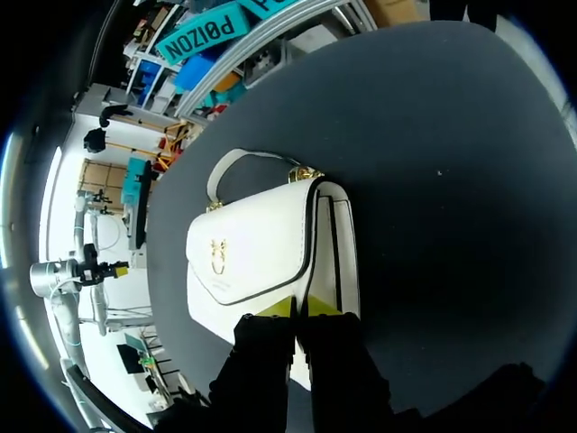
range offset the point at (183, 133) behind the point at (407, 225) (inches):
99
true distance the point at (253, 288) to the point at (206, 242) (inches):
4
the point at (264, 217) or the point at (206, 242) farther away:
point at (206, 242)
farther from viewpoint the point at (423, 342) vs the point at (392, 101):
point at (392, 101)
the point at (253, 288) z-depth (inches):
5
